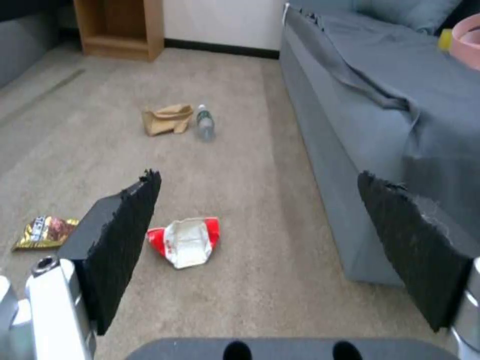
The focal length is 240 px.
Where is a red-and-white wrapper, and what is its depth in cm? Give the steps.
Location: (186, 240)
Opposite edges: (155, 249), (219, 235)
Apparent span = √((219 − 155)² + (249 − 235)²) = 66 px
Actual span ≈ 13.8 cm
Distance from the camera = focal length × actual span ÷ apparent span = 240 × 13.8 ÷ 66 = 50.2 cm
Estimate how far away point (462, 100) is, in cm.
39.3
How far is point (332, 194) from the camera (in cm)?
62.6
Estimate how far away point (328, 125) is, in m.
0.644
